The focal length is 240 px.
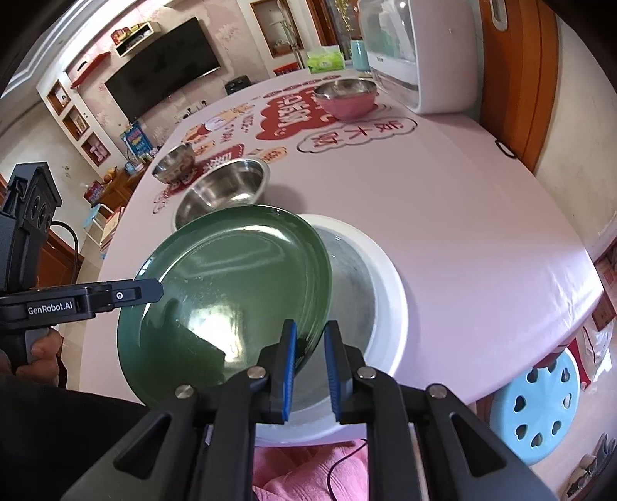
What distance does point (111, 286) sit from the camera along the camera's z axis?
0.407 feet

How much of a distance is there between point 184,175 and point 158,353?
1.377ft

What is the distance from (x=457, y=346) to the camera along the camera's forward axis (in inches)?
6.51

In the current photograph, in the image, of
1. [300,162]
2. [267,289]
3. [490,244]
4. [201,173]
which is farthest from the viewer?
[201,173]

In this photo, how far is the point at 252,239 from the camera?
0.175 m

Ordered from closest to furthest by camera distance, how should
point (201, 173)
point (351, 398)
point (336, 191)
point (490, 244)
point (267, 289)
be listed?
1. point (351, 398)
2. point (267, 289)
3. point (490, 244)
4. point (336, 191)
5. point (201, 173)

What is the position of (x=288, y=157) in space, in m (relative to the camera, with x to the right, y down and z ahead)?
(-0.036, -0.183, 0.367)

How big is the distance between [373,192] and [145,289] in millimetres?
264

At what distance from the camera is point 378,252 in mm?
212

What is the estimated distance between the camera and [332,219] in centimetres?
24.4

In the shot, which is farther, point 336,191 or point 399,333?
point 336,191

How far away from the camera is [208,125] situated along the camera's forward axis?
622 mm

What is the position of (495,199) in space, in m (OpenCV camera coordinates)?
(0.236, -0.084, 0.222)

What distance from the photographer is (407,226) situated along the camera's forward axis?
0.781 ft

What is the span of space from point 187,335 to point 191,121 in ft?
3.156

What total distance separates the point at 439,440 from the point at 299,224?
14.6 centimetres

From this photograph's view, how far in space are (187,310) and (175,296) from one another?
0.018 metres

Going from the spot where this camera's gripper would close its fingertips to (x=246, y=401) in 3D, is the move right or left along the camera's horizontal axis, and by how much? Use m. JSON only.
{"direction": "left", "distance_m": 0.020}

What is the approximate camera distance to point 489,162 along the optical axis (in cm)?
25.3

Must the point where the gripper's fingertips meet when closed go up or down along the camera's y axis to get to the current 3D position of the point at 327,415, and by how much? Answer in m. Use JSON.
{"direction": "down", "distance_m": 0.076}

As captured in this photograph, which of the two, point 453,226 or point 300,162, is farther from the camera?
point 300,162

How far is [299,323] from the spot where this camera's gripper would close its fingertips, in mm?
9

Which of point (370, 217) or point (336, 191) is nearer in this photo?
point (370, 217)

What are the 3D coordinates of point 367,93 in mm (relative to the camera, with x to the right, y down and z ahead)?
(101, -302, 322)

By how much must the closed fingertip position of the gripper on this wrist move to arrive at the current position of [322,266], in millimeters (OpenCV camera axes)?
(7, -36, 15)

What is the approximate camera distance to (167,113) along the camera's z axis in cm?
165.6

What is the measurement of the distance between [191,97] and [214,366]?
8.079 feet
